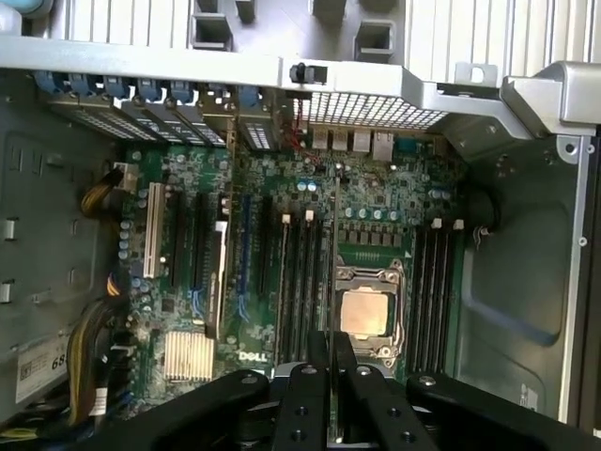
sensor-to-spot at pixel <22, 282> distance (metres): 0.234
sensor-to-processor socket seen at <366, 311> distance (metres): 0.341
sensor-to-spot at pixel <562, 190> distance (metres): 0.211
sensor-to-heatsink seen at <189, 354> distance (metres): 0.339
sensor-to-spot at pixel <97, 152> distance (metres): 0.309
